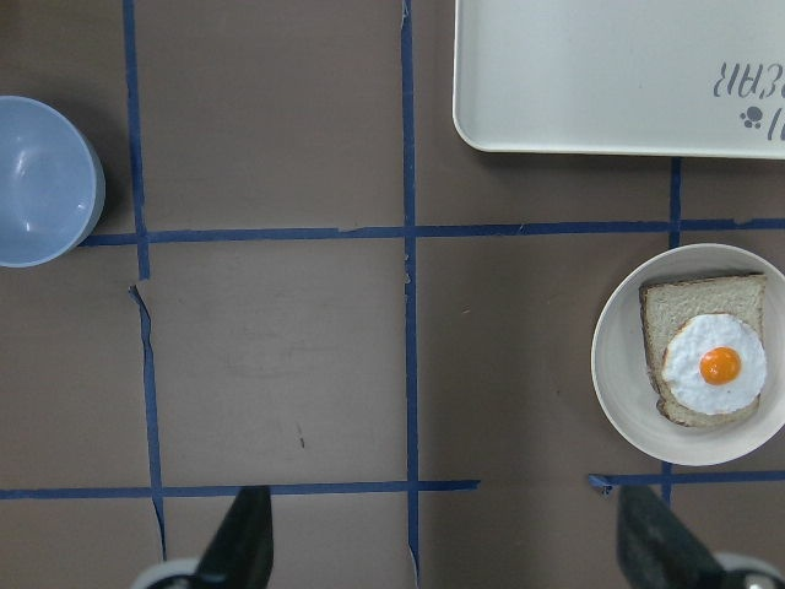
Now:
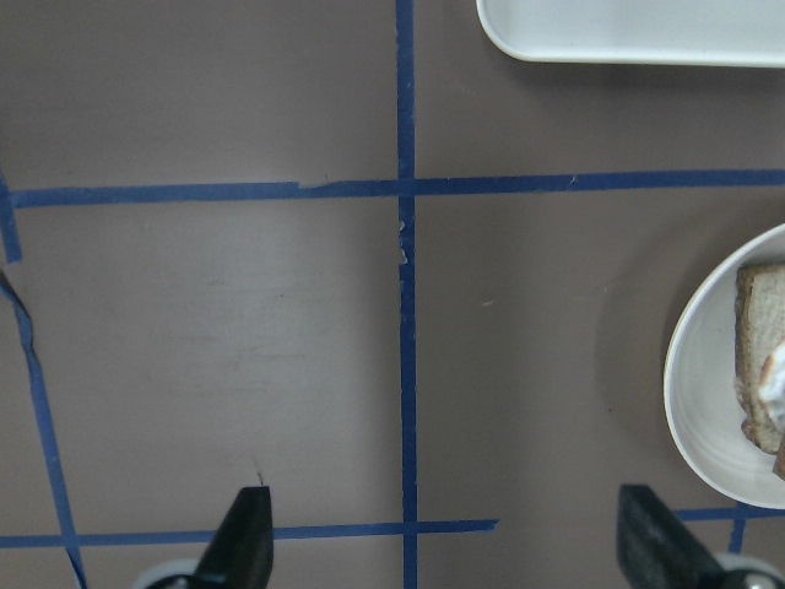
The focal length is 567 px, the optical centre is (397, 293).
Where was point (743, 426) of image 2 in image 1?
[657, 404]
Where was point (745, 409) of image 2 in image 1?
[655, 389]
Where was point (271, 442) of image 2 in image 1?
[312, 414]
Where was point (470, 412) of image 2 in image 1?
[456, 392]
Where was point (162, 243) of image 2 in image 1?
[245, 267]
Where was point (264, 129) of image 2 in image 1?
[317, 193]
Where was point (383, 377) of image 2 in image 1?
[393, 365]
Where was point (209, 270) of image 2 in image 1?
[275, 286]
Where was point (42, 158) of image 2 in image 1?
[172, 211]
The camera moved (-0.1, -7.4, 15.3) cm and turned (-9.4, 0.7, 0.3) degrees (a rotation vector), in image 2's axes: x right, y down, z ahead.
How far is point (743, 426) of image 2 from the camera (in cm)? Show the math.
In image 1: (657, 404)
Lens distortion: small
With the camera's turn undone = (657, 404) rotated by (9.4, -0.7, -0.3) degrees = (644, 308)
Shift in y = 308 − 426 = -118 px
Pixels from centre = 308 − 293 = 15 px
Depth = (focal length × move down − pixels from centre × move ahead) / shift = (567 × (-7.4) − 15 × 15.3) / (-118) = (-4195.8 − 229.5) / (-118) = -4425.3 / (-118) = 37.5 cm
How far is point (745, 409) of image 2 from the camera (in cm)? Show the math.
In image 1: (655, 389)
Lens distortion: small
With the camera's turn undone = (655, 389) rotated by (9.4, -0.7, -0.3) degrees = (643, 294)
Shift in y = 294 − 409 = -115 px
Pixels from centre = 294 − 293 = 1 px
Depth = (focal length × move down − pixels from centre × move ahead) / shift = (567 × (-7.4) − 1 × 15.3) / (-115) = (-4195.8 − 15.3) / (-115) = -4211.1 / (-115) = 36.6 cm
